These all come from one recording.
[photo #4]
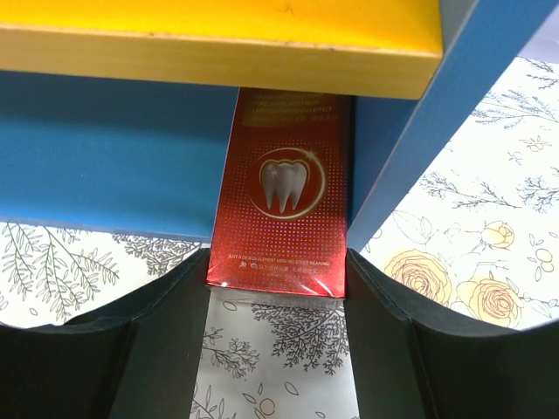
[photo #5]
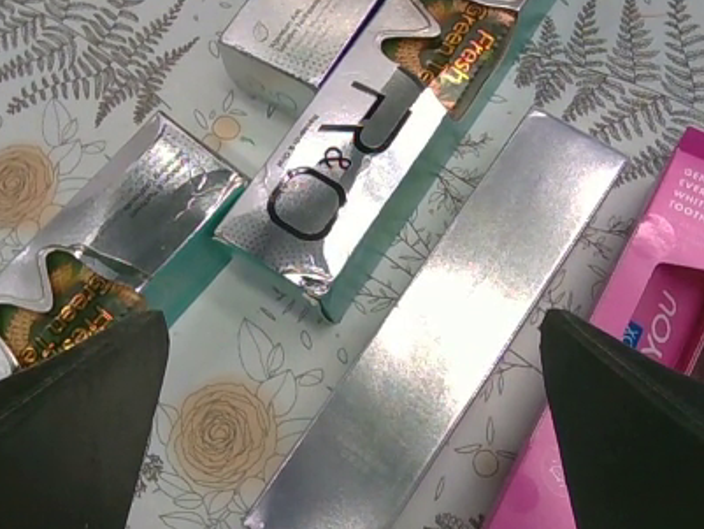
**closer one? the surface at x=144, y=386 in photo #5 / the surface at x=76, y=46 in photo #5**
the surface at x=144, y=386 in photo #5

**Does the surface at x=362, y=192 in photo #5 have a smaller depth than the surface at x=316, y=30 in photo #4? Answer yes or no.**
no

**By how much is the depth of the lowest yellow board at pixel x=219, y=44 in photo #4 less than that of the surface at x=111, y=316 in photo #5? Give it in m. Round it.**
0.18 m

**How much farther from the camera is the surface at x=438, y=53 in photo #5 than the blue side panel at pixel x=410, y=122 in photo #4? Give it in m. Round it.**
0.17 m

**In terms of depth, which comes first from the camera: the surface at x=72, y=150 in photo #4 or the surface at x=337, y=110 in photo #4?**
the surface at x=337, y=110 in photo #4

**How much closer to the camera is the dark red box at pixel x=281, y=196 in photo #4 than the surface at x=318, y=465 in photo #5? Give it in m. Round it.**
0.07 m

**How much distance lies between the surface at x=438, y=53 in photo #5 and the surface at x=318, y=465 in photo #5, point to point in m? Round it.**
0.15 m

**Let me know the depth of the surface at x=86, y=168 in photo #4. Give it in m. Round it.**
0.20 m

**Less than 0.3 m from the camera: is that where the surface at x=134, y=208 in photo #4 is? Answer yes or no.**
yes

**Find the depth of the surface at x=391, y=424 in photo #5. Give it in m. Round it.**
0.21 m

